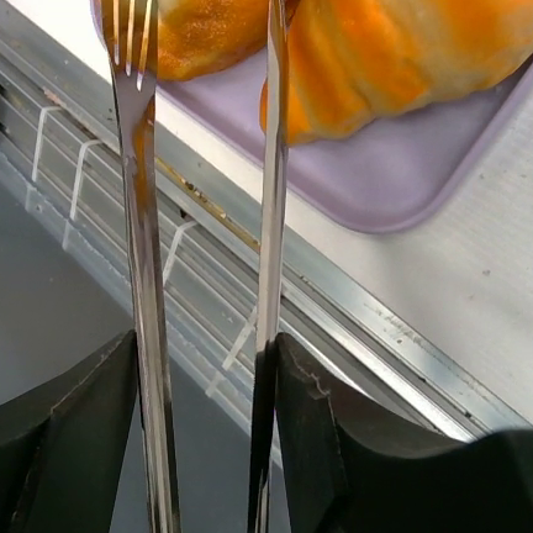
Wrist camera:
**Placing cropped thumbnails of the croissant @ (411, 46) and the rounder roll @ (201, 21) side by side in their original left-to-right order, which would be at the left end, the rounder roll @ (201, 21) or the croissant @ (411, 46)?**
the rounder roll

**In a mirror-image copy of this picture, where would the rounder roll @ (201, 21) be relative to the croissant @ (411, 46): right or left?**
right

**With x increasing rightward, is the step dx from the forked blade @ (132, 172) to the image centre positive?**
yes

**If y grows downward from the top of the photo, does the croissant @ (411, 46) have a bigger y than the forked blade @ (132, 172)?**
no

